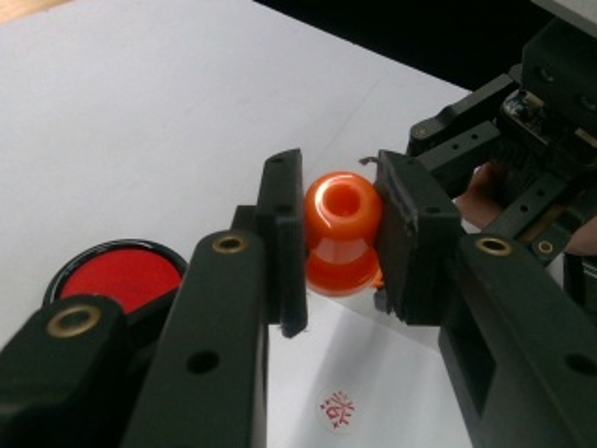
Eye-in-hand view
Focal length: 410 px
<question>Of pixel [318, 364] and pixel [196, 316], which has the smaller depth?
1) pixel [196, 316]
2) pixel [318, 364]</question>
<answer>1</answer>
<question>Which has the larger depth value, pixel [96, 183] or pixel [12, 23]?
1) pixel [96, 183]
2) pixel [12, 23]</question>
<answer>2</answer>
<question>Looking at this photo, what's the depth of pixel [390, 120]?
1) 380 millimetres
2) 1056 millimetres
3) 634 millimetres
4) 1760 millimetres</question>
<answer>1</answer>
<question>Estimate the camera's range to pixel [571, 49].
1) 141 millimetres
2) 88 millimetres</question>
<answer>1</answer>
<question>Give me the depth of pixel [202, 68].
1) 748 millimetres
2) 375 millimetres</question>
<answer>2</answer>
<question>Next, the distance between pixel [196, 316] and pixel [571, 49].
1) 233 millimetres
2) 159 millimetres
3) 108 millimetres</question>
<answer>2</answer>
<question>How far off is pixel [390, 120] from pixel [318, 364]?
1) 661 millimetres
2) 412 millimetres
3) 1060 millimetres
4) 257 millimetres</question>
<answer>4</answer>
